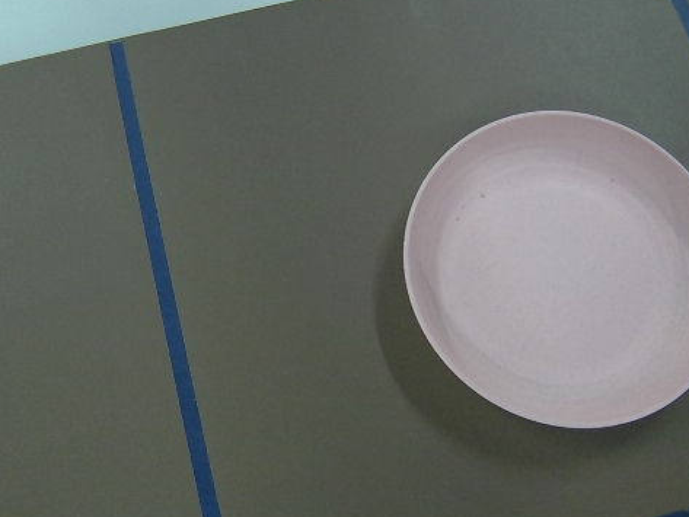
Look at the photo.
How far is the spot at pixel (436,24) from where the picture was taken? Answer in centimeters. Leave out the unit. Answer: 48.5
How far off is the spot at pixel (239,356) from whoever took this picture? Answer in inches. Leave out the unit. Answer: 16.4
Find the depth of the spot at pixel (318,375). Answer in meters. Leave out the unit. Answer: 0.414
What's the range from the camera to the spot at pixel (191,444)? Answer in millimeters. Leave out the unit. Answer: 401
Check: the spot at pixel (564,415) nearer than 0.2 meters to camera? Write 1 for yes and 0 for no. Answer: 0
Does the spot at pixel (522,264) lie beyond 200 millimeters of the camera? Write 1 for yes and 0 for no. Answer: 1
